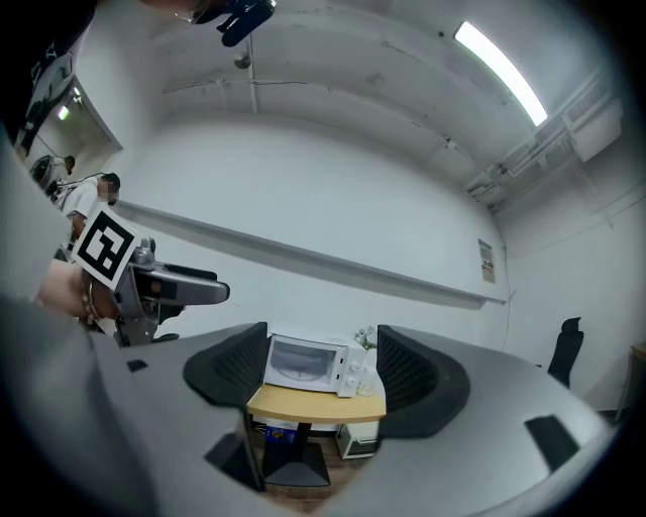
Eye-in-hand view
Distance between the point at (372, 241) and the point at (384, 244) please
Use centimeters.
10.2 centimeters

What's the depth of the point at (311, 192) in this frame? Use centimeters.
120.8 centimeters

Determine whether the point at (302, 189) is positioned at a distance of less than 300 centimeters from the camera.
Yes

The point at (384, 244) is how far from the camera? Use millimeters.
1182 millimeters

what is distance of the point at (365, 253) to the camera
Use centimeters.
112.7 centimeters

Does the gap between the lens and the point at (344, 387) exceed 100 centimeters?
No

